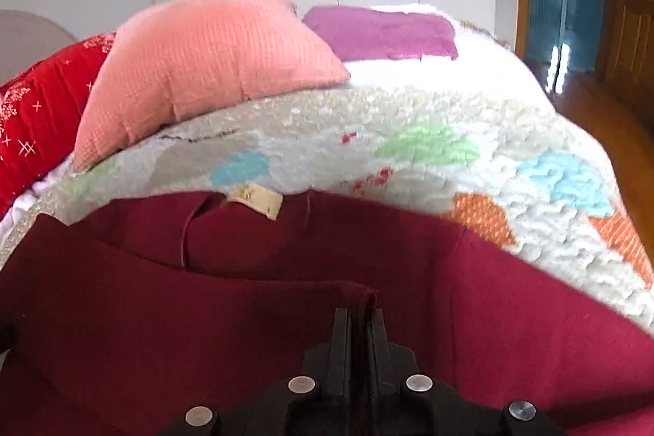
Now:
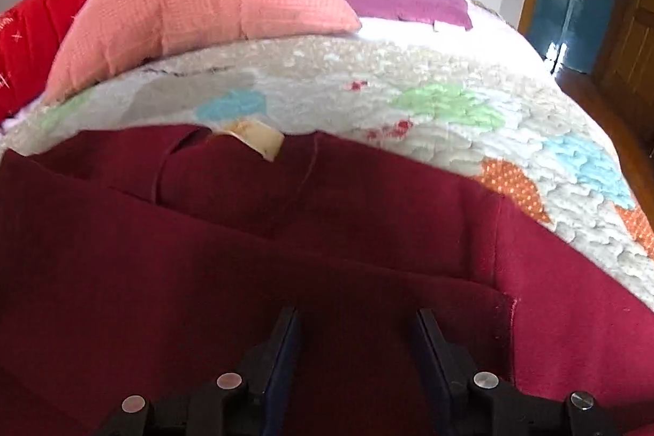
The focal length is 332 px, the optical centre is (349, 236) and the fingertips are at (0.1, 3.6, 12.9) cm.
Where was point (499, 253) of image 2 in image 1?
[457, 281]
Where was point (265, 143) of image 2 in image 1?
[267, 205]
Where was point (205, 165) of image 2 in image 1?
[221, 228]
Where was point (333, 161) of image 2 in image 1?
[323, 215]
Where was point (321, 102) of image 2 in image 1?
[315, 158]
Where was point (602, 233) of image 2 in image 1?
[572, 246]
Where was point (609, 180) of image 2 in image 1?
[586, 191]
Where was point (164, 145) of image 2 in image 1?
[185, 212]
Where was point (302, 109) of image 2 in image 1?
[299, 167]
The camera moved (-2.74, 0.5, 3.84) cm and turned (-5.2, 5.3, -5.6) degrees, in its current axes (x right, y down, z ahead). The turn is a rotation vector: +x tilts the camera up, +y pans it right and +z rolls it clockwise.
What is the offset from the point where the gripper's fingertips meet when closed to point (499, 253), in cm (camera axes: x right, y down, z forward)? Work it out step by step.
Match in image 1: (457, 281)
Lens distortion: small
Without the rotation = (457, 281) rotated by (5.2, -5.3, 5.6) degrees = (420, 258)
Shift in x = 420 - 499 = -79 px
Pixels from centre = 420 - 349 = 71 px
Depth = (focal length * move right - pixels from centre * move ahead) / shift = (332 * (-2.74) - 71 * 3.84) / (-79) = (-909.68 - 272.64) / (-79) = -1182.32 / (-79) = 15.0 cm
Right of the camera ≈ 7.2 cm
Down from the camera ≈ 0.9 cm
From the fingertips = (right, down, depth) - fingertips = (7.2, 0.9, 15.0) - (0.1, 3.6, 12.9) = (7.1, -2.7, 2.1) cm
If I closed now, would that point be between the fingertips? no
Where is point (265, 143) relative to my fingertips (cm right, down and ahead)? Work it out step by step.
Match in image 1: (267, 205)
Lens distortion: too large to triangulate
Depth ≈ 19.0 cm
Right of the camera ≈ -5.1 cm
Down from the camera ≈ -5.6 cm
From the fingertips = (right, down, depth) - fingertips = (-5.1, -5.6, 19.0) - (0.1, 3.6, 12.9) = (-5.2, -9.2, 6.1) cm
If I closed now, would that point be between the fingertips? no
